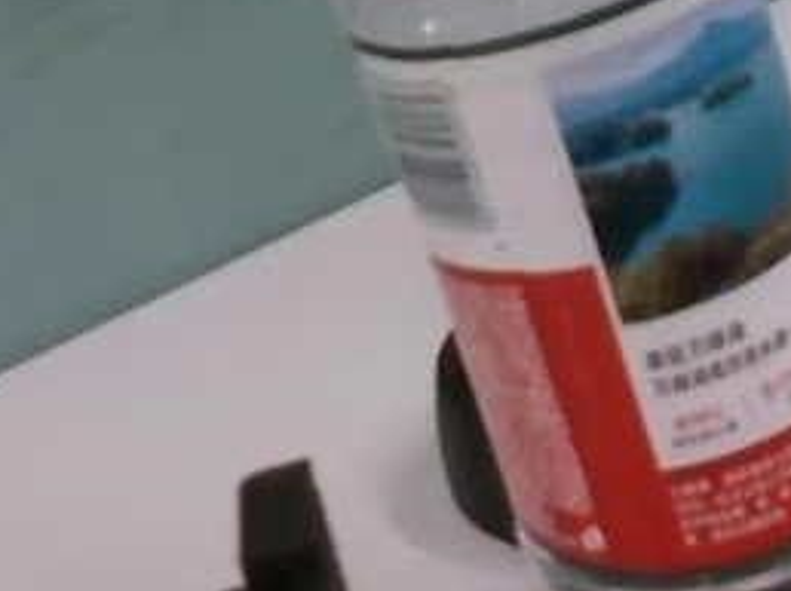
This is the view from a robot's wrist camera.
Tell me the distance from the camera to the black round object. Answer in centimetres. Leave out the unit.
38.0
